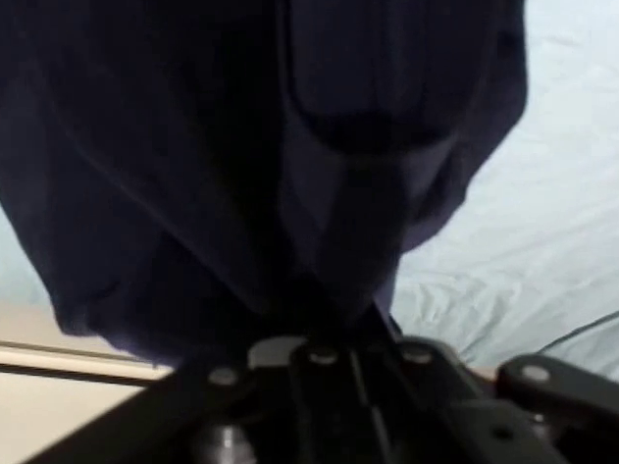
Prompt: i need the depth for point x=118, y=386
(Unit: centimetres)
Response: ~180.8cm

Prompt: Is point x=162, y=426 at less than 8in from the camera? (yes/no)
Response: Yes

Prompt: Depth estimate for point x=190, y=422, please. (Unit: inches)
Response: ~4.2in

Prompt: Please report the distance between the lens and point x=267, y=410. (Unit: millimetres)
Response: ~121mm

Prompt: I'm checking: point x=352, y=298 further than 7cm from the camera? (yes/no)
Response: Yes

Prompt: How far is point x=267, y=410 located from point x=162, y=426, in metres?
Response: ~0.022m

